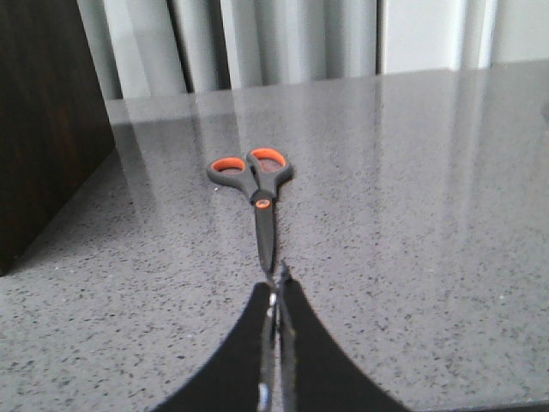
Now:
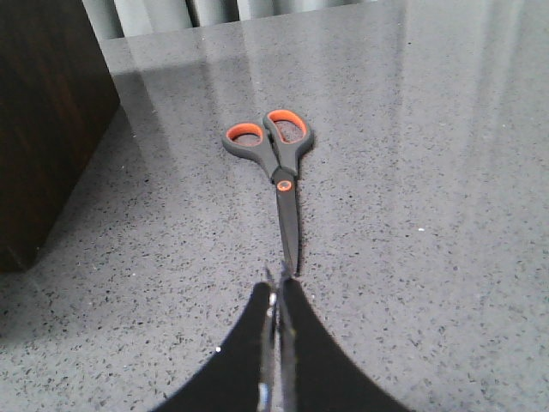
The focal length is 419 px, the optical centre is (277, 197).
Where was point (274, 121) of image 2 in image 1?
[257, 157]
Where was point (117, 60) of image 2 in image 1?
[115, 115]
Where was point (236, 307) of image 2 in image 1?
[209, 301]
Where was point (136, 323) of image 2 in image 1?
[108, 315]
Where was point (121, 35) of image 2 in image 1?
[120, 97]
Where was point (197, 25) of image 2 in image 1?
[192, 91]
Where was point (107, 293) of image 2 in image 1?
[82, 291]
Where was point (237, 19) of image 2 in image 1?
[228, 88]
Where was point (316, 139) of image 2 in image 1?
[295, 172]
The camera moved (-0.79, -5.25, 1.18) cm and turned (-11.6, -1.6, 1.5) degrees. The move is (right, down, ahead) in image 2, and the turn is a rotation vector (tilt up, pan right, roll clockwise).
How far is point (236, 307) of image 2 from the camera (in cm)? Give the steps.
Same point in image 1: (209, 301)
Lens distortion: small
Without the rotation = (209, 301) rotated by (11.6, 1.6, -1.5) degrees = (224, 215)
Shift in y = 215 − 307 = -92 px
Pixels from centre = 215 − 197 = 18 px
Depth = (focal length × move down − pixels from centre × move ahead) ÷ shift = (419 × (-5.25) − 18 × 1.18) ÷ (-92) = (-2199.75 − 21.24) ÷ (-92) = -2220.99 ÷ (-92) = 24.1 cm
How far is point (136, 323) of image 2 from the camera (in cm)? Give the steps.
Same point in image 1: (108, 315)
Lens distortion: small
Without the rotation = (108, 315) rotated by (11.6, 1.6, -1.5) degrees = (129, 230)
Shift in y = 230 − 323 = -93 px
Pixels from centre = 230 − 197 = 33 px
Depth = (focal length × move down − pixels from centre × move ahead) ÷ shift = (419 × (-5.25) − 33 × 1.18) ÷ (-93) = (-2199.75 − 38.94) ÷ (-93) = -2238.69 ÷ (-93) = 24.1 cm
